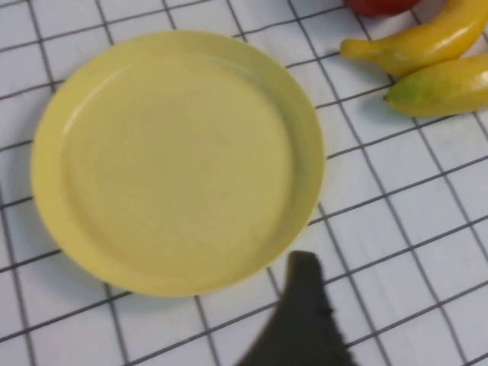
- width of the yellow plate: 188 mm
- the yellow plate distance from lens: 318 mm
